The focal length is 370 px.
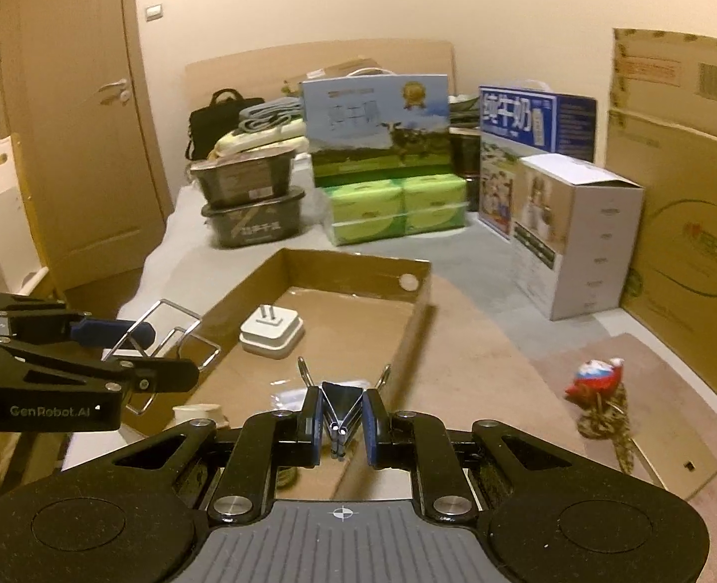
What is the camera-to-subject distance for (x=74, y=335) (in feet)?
0.584

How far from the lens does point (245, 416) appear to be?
0.346 meters

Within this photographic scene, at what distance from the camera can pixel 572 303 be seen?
43.7 centimetres

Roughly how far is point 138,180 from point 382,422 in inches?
76.82

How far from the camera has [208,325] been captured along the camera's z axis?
0.389m

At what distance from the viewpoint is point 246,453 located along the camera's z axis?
0.072 m

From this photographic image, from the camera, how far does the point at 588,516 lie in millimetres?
47

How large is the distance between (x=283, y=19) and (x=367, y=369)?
1.740 m

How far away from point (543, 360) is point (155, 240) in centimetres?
192.0

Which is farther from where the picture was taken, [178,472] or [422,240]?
[422,240]

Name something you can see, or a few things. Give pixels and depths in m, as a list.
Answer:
- binder clip (341, 407): 0.118 m

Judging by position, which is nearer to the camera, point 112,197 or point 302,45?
point 302,45

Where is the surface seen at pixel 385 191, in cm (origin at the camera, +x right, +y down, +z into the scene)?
(4.8, -17.5, 64.2)

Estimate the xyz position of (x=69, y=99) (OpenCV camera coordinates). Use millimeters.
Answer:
(-1400, -974, 1246)

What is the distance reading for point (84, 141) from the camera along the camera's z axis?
138.7 cm

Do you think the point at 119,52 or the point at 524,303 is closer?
the point at 524,303

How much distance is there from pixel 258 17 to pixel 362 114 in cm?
131.0

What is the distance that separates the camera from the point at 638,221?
0.386 meters
